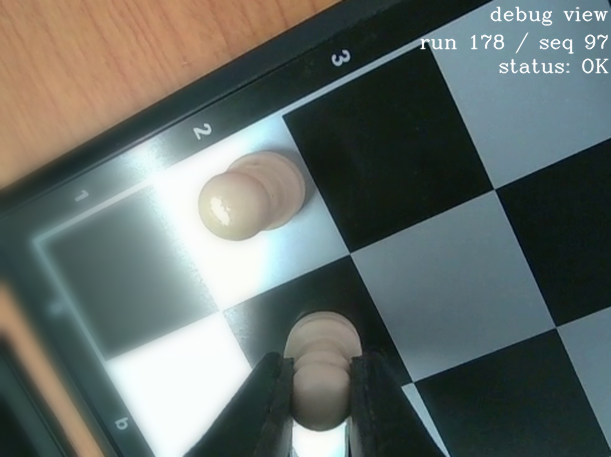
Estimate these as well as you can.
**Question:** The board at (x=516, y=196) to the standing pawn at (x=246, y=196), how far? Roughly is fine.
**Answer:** 2 inches or so.

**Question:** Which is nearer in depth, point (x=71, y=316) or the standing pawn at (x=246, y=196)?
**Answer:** The standing pawn at (x=246, y=196) is in front.

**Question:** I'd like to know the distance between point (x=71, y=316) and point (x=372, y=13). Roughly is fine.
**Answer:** roughly 4 inches

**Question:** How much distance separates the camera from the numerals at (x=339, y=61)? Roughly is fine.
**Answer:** Maybe 4 inches.

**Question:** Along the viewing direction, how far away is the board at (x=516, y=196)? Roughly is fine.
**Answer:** Estimated at 4 inches.

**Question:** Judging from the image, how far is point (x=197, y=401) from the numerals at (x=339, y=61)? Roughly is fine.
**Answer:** ~3 inches

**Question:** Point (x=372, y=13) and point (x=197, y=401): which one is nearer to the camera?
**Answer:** Point (x=372, y=13) is closer.

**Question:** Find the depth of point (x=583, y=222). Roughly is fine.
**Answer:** 4 inches from the camera.

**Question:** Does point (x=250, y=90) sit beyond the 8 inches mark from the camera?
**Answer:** no

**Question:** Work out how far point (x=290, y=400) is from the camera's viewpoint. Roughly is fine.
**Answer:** The camera is 3 inches from point (x=290, y=400).

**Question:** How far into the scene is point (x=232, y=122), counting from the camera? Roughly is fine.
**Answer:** Depth: 4 inches.

